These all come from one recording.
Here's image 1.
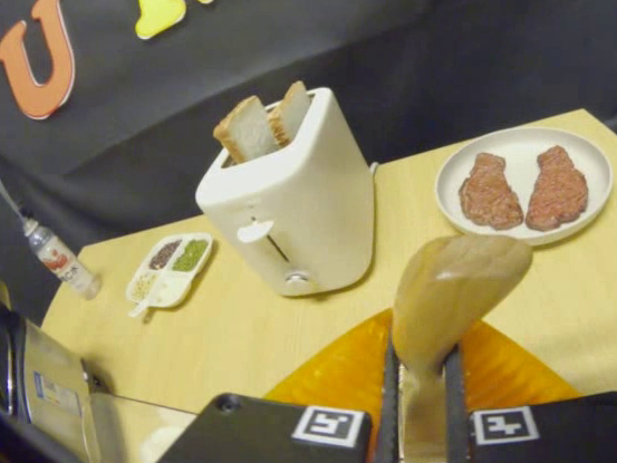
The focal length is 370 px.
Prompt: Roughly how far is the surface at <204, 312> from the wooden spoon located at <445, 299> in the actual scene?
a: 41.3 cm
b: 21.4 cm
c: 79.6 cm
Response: a

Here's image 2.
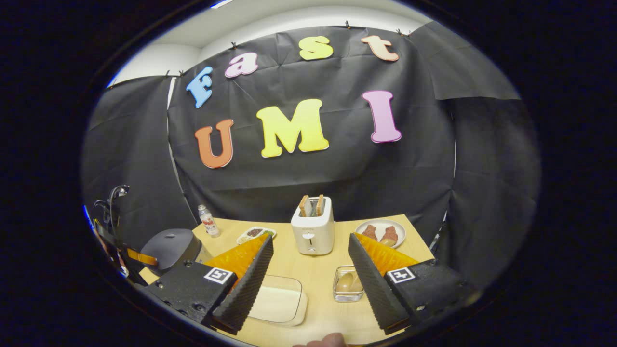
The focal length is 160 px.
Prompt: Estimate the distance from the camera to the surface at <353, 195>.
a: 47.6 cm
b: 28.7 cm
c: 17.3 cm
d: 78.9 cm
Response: d

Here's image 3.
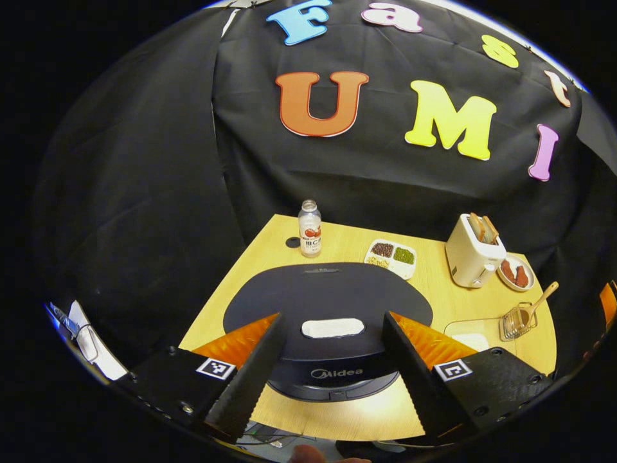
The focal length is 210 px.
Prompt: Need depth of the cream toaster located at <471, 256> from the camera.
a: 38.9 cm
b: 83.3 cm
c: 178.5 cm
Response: a

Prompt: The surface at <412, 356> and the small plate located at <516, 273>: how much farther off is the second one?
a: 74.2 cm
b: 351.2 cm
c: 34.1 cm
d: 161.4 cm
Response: c

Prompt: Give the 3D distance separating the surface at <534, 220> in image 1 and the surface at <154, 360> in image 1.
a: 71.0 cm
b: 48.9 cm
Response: b

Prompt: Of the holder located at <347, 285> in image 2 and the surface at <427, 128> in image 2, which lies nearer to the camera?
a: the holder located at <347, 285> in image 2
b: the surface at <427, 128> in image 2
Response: a

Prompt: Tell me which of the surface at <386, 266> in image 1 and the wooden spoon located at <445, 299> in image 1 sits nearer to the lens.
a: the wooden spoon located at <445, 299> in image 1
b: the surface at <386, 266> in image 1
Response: a

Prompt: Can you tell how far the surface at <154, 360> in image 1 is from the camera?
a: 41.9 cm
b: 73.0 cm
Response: a

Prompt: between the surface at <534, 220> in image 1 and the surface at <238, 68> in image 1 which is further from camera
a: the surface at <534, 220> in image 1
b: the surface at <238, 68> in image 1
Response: b

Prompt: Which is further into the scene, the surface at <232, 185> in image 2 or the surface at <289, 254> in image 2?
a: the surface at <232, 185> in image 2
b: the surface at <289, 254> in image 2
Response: a

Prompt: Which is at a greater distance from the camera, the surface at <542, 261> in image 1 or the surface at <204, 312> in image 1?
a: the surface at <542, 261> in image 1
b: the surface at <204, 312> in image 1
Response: b

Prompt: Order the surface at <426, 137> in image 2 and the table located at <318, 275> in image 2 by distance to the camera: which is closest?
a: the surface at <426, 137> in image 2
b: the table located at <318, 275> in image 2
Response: b

